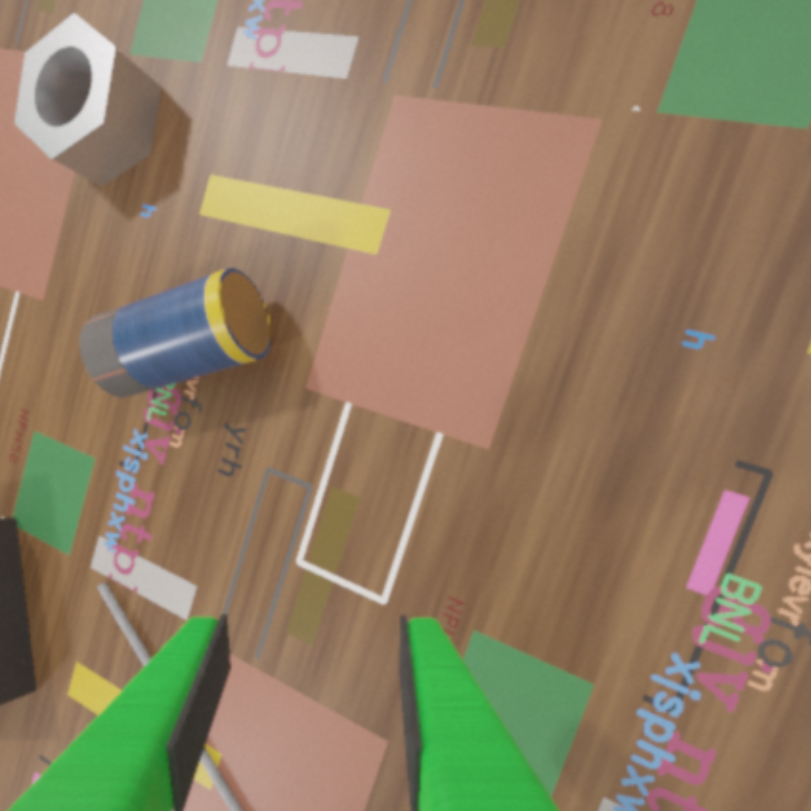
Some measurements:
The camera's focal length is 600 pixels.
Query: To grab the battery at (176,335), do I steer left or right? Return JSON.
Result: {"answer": "left"}
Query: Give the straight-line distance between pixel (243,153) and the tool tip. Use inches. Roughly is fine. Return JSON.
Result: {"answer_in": 6}
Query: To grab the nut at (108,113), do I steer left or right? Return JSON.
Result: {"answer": "left"}
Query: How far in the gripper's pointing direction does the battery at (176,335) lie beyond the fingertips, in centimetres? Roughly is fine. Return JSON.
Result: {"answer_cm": 6}
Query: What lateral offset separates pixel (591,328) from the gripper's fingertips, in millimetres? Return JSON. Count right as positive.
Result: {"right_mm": 66}
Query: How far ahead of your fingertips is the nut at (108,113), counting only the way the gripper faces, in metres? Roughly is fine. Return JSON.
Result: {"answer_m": 0.10}
